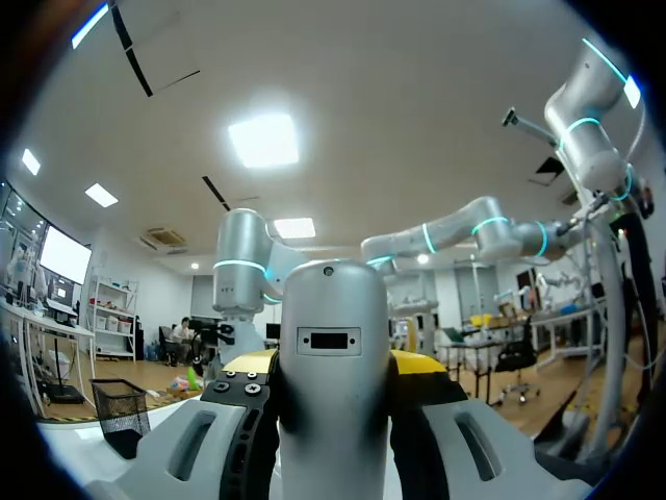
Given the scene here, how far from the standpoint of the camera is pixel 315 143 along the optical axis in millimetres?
1922

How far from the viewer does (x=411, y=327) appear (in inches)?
170.02

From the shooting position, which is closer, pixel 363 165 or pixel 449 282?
pixel 363 165

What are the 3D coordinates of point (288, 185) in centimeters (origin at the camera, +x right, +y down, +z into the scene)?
(-59.4, -86.3, 251.2)

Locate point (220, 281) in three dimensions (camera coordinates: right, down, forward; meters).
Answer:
(-0.199, 0.041, 0.332)

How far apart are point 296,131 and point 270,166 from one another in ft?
1.793

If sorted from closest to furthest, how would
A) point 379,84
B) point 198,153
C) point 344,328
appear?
point 344,328
point 379,84
point 198,153

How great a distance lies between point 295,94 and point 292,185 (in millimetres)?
1226

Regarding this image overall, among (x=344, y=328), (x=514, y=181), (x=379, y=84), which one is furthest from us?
(x=514, y=181)

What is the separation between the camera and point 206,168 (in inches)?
78.82

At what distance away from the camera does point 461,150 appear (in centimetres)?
192.8

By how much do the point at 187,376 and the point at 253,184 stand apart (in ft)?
8.060

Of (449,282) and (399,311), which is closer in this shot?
(399,311)

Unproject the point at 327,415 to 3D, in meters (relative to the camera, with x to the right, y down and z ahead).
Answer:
(-0.004, 0.061, 0.069)

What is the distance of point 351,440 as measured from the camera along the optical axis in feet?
0.216

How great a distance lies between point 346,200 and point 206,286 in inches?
174.65

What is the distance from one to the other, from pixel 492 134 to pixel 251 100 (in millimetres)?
2363

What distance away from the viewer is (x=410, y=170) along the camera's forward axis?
2.308 metres

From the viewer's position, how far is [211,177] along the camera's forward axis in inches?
84.97

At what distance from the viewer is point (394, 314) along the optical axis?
200.8 cm

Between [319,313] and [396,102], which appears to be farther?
[396,102]

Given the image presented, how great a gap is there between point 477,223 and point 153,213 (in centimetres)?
394.7

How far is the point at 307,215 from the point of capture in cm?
315.2
